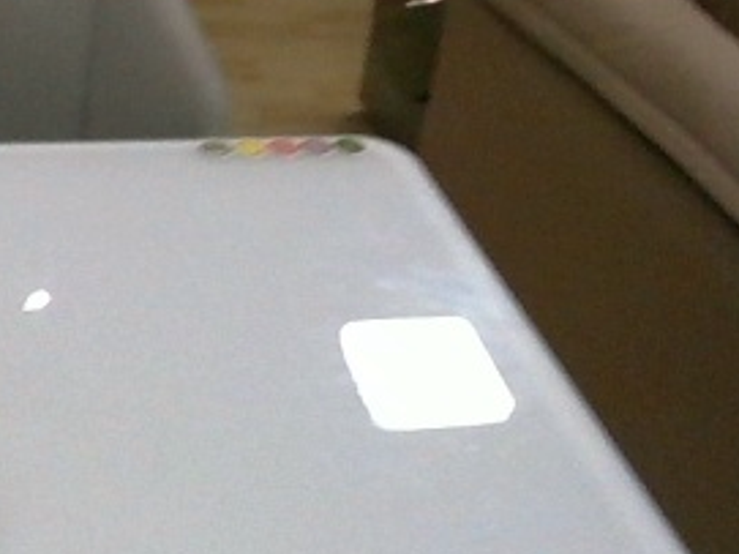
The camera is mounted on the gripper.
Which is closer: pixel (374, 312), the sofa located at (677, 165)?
Pixel (374, 312)
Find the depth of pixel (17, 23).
Approximately 96.2 cm
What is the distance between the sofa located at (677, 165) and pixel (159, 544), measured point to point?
Approximately 95.7 cm
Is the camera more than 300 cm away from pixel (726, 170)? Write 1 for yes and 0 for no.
0
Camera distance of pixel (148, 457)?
Approximately 58.6 cm
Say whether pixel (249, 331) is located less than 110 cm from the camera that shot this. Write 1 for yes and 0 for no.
1
